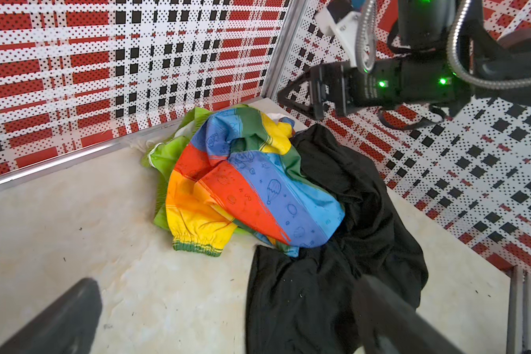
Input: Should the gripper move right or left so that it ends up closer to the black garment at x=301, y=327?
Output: Right.
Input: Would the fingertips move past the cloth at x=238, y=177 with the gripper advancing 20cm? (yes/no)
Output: No.
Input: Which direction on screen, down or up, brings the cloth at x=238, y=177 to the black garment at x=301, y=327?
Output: Down.
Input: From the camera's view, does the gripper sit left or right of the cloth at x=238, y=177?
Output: Left.
